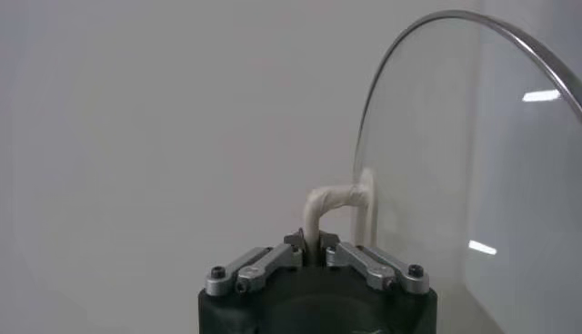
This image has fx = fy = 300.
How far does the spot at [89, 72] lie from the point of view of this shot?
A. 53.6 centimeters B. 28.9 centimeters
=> A
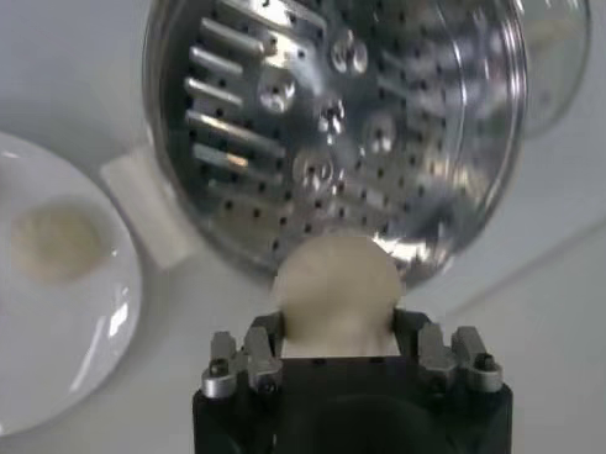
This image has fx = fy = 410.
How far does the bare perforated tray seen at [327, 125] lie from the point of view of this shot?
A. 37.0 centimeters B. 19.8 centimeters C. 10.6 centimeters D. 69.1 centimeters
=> A
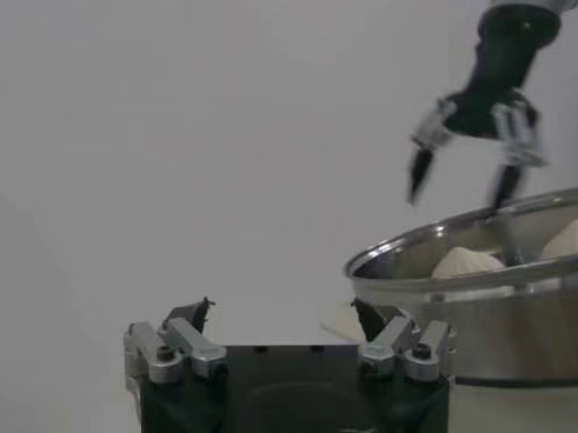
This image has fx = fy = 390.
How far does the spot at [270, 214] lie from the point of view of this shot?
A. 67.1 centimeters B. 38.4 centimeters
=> A
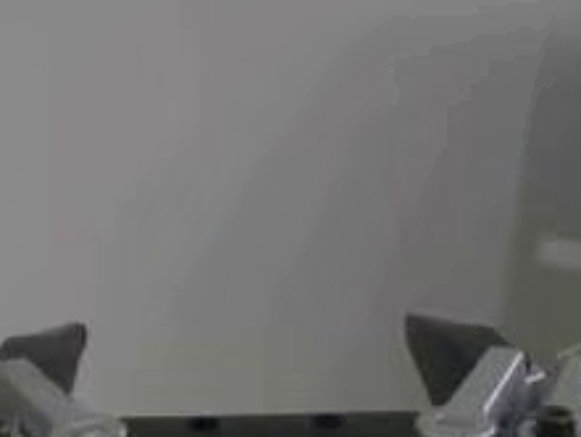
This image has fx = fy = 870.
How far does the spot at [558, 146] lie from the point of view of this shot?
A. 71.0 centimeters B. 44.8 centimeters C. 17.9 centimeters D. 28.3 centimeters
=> A
